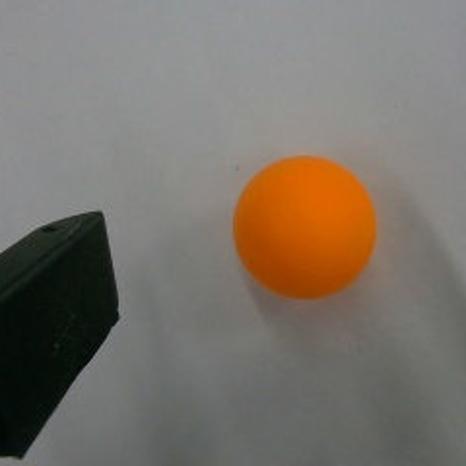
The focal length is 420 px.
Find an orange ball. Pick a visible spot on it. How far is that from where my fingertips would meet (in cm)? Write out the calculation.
Where the fingertips would meet: at (325, 257), depth ≈ 11.2 cm
Orange ball: at (305, 214), depth ≈ 10.5 cm
Forward = object depth - fingertip depth = 10.5 - 11.2 = -0.7 cm
Right of the fingertips ≈ -0.6 cm
Down from the fingertips ≈ -1.1 cm
Straight-line distance = √(forward² + right² + down²) = √((-0.7)² + (-0.6)² + (-1.1)²) = 1.4 cm
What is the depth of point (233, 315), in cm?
13.8
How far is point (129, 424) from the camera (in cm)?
13.7
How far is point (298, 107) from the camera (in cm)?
14.5
